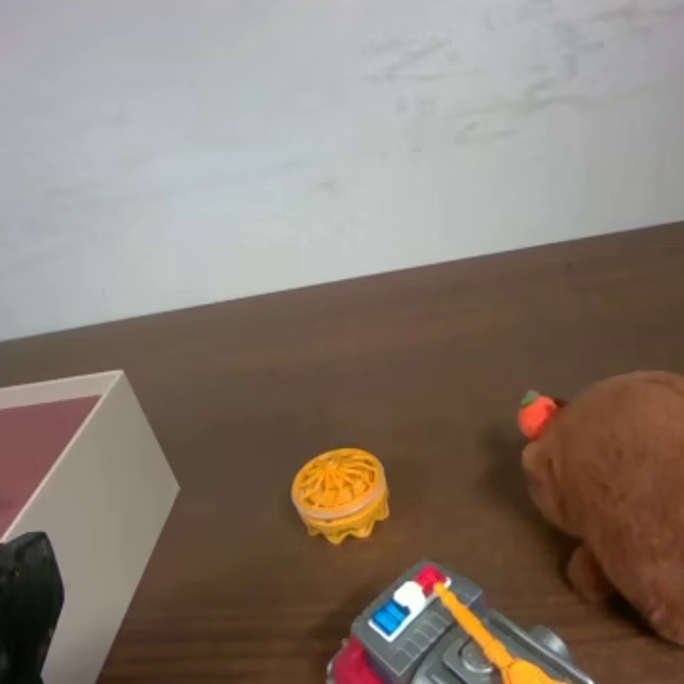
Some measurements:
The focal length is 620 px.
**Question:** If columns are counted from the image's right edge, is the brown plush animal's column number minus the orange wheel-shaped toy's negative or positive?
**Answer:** negative

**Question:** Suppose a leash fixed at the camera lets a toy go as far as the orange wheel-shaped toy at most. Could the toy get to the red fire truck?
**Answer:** yes

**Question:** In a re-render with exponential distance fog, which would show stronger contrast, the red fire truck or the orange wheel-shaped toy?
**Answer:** the red fire truck

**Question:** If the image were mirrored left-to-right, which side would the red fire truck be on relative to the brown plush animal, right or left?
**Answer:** right

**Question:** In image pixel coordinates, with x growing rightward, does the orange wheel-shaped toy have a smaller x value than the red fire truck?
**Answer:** yes

